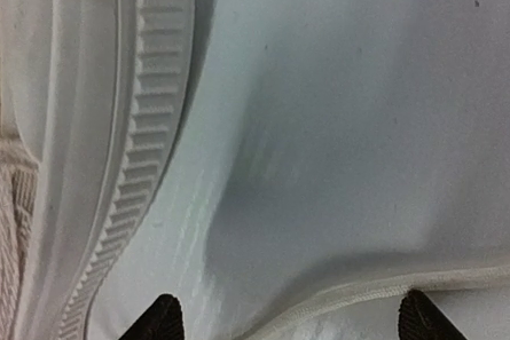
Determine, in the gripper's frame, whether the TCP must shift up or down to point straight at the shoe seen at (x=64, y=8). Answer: The gripper should go up.
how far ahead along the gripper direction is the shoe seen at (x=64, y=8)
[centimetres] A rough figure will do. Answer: I'd say 1 cm.
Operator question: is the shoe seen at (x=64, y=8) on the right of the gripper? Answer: No.
